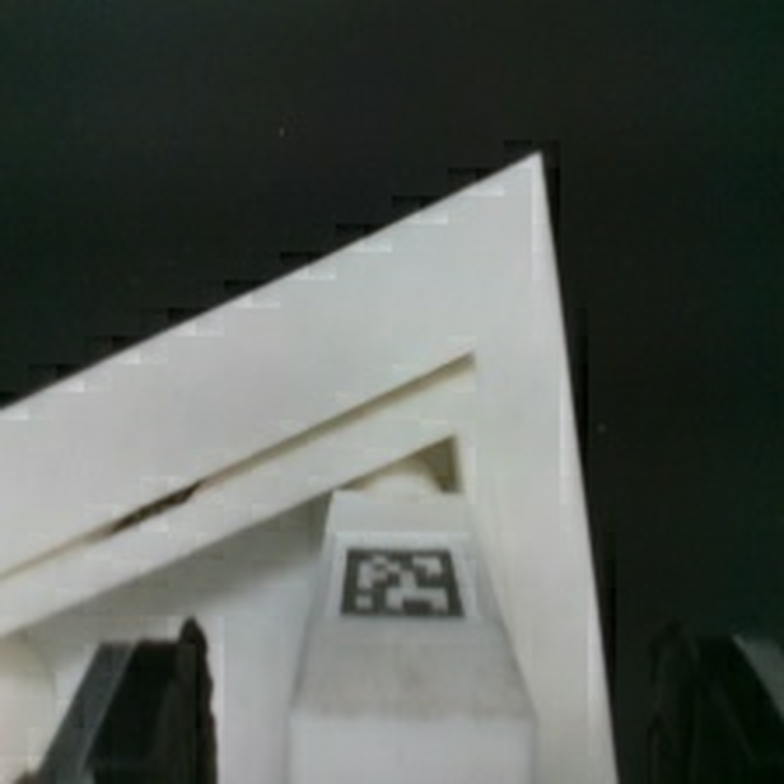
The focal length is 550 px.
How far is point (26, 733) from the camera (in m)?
0.155
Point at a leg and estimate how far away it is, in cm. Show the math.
Location: (407, 631)
Endpoints: (306, 637), (505, 637)
Span in the image = 505 - 306 = 199 px
True span: about 2.9 cm
Distance from the camera = focal length * true span / span in the image = 550 * 2.9 / 199 = 8.0 cm
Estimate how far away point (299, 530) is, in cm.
15.4
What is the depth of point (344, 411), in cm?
12.5
